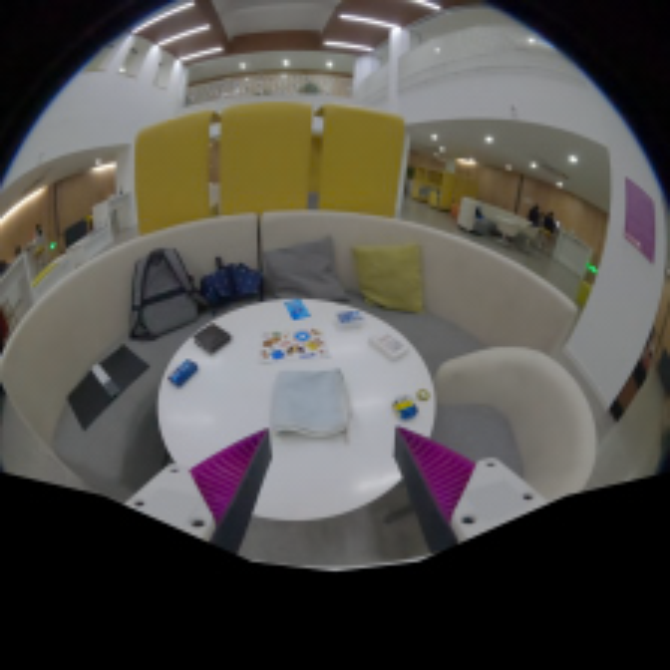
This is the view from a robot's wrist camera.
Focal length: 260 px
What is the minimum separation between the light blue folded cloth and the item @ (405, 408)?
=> 11.5 cm
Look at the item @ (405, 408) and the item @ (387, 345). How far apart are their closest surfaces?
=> 16.8 cm
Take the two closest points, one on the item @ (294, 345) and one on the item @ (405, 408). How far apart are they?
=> 26.1 cm
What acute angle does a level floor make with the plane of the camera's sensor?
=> 51 deg
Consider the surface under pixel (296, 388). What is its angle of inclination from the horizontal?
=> 3 deg
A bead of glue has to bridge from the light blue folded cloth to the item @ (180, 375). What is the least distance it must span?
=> 25.0 cm
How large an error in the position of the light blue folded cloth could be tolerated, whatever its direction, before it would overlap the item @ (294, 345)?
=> 7.4 cm
